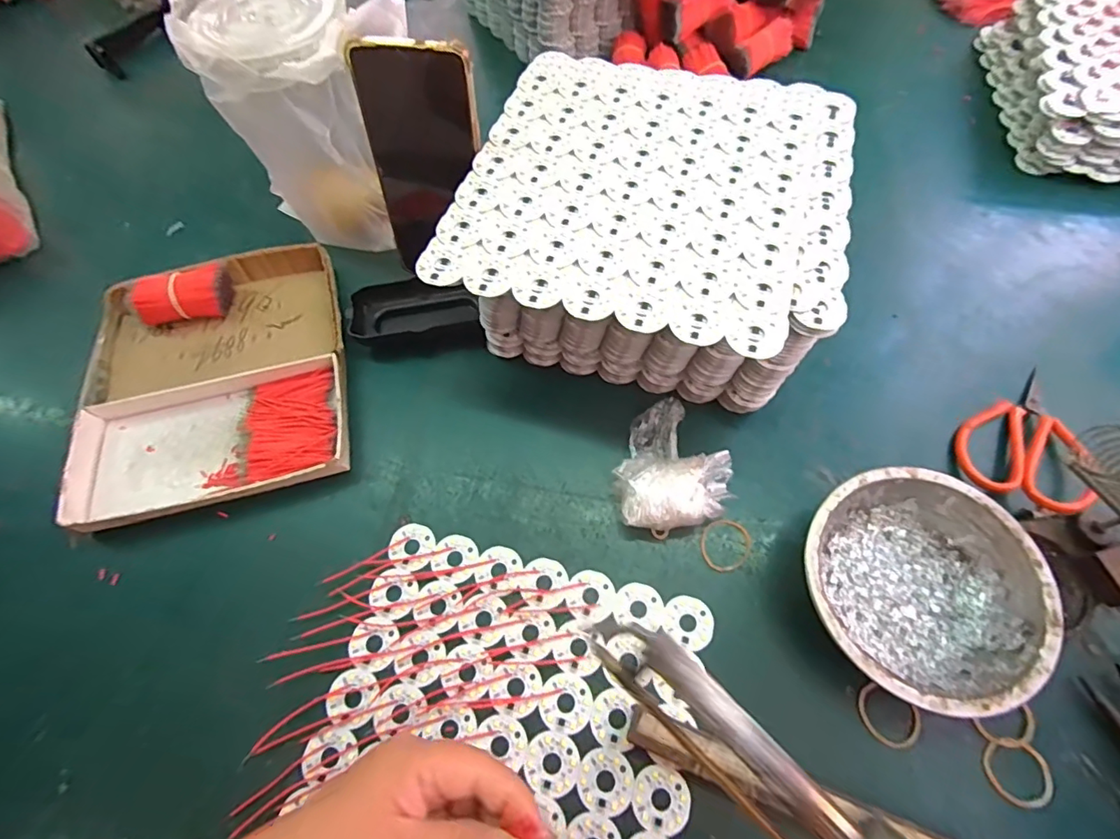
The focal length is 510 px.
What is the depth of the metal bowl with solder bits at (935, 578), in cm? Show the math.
Edge pixels: (809, 594), (1060, 594)
Physical span ≈ 14.8 cm
Span in pixels = 1060 - 809 = 251 px
Distance from the camera = focal length · physical span / span in pixels = 510 · 14.8 / 251 = 30.1 cm
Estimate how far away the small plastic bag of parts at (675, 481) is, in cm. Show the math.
Edge pixels: (664, 398), (664, 539)
Physical span ≈ 9.5 cm
Span in pixels = 539 - 398 = 141 px
Distance from the camera = focal length · physical span / span in pixels = 510 · 9.5 / 141 = 34.4 cm
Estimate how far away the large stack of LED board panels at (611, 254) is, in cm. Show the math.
Edge pixels: (417, 268), (850, 268)
Physical span ≈ 32.2 cm
Span in pixels = 850 - 417 = 433 px
Distance from the camera = focal length · physical span / span in pixels = 510 · 32.2 / 433 = 37.9 cm
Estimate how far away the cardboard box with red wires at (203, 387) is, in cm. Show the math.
Edge pixels: (68, 439), (350, 439)
Physical span ≈ 21.8 cm
Span in pixels = 350 - 68 = 282 px
Distance from the camera = focal length · physical span / span in pixels = 510 · 21.8 / 282 = 39.4 cm
